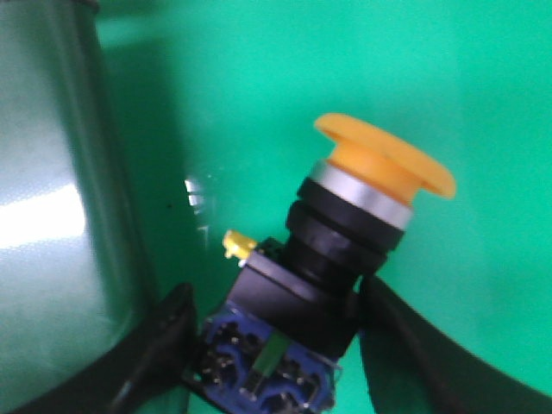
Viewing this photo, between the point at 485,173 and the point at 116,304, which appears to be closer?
the point at 116,304

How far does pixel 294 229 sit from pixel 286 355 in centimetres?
2.9

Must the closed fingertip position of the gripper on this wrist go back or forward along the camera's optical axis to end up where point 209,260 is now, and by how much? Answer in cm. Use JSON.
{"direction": "forward", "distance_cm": 4.0}

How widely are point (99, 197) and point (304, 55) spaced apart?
3.54 inches

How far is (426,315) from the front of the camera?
0.167 m

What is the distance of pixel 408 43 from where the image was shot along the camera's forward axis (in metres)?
0.163

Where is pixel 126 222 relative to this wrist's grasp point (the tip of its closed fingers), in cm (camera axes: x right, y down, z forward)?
(-4.6, -2.4, 0.9)

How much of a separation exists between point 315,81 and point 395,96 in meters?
0.031

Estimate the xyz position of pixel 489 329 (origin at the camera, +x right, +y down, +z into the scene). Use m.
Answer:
(0.084, 0.052, 0.169)

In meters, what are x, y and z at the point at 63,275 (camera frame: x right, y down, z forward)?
(-0.056, 0.020, 0.111)

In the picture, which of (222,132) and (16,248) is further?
(222,132)

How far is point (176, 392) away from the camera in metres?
0.092

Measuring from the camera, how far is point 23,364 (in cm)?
10.8

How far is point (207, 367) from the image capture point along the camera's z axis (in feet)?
0.325

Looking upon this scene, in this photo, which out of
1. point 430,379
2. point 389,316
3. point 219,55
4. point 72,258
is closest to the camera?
point 430,379

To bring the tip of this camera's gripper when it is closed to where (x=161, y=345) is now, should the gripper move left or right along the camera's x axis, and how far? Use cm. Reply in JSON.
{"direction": "left", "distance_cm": 2.4}

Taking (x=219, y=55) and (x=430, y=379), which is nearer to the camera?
(x=430, y=379)

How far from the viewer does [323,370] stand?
0.319ft

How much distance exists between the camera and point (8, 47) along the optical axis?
0.106 meters

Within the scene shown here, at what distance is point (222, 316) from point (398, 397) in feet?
0.140

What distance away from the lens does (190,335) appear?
3.98 inches

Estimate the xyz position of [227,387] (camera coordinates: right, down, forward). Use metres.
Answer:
(-0.012, 0.043, 0.096)

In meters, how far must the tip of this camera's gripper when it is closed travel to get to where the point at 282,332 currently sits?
0.018

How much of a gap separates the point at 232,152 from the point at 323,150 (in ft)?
0.112

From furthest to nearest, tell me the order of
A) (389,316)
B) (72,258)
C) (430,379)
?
(72,258) → (389,316) → (430,379)

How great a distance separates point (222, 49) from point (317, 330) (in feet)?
0.356

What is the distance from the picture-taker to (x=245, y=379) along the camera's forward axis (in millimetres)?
96
